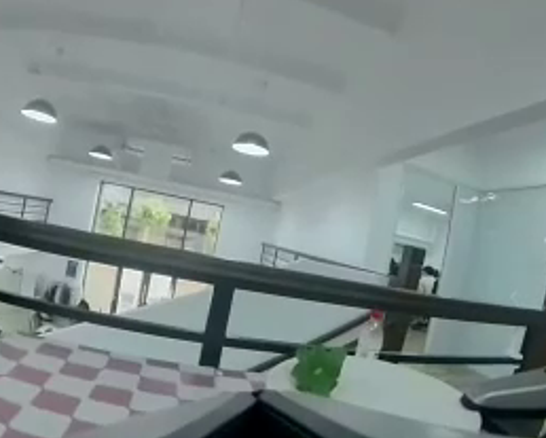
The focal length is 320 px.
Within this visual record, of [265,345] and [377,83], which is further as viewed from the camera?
[377,83]

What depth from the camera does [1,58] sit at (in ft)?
14.214

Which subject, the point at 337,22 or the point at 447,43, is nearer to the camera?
the point at 447,43

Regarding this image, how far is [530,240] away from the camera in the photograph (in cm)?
363.2

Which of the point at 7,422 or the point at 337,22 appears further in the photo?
the point at 337,22

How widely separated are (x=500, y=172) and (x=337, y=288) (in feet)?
13.961

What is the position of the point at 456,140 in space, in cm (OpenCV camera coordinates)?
(163.6, -71.3, 267.3)

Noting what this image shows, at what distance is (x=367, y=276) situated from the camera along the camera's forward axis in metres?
3.185

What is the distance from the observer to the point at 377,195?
4.081 metres

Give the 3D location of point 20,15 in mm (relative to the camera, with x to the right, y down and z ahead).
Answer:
(-3824, -3267, 3694)

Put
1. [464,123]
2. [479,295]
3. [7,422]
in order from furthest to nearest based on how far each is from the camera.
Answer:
[479,295] → [464,123] → [7,422]

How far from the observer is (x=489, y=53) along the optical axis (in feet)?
7.117

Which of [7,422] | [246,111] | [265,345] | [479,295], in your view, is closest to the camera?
[7,422]

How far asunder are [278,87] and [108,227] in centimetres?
427.8

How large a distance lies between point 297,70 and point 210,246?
370.7 centimetres

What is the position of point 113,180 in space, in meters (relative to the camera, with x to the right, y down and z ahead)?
(-3.291, -0.831, 6.155)

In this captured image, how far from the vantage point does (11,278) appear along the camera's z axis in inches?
209.07

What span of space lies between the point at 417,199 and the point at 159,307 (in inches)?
155.86

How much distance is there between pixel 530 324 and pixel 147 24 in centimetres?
530.9

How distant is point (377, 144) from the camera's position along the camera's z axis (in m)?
3.732

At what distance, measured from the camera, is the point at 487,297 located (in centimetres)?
403.3

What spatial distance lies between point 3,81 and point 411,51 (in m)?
6.804

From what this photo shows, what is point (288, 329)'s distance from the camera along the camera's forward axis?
8.371ft
